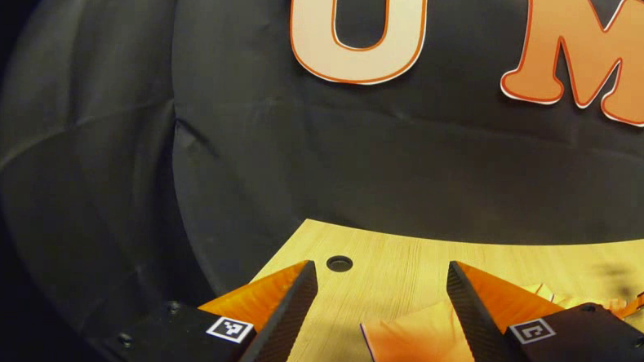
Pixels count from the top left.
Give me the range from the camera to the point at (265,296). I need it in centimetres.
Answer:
About 11.5 cm
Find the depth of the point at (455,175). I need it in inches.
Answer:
About 18.4 in
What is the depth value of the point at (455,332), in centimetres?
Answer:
About 31.2 cm
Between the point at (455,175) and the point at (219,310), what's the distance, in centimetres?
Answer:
About 48.9 cm
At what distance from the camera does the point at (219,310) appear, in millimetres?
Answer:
About 98 mm
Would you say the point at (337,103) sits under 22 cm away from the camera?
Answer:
No
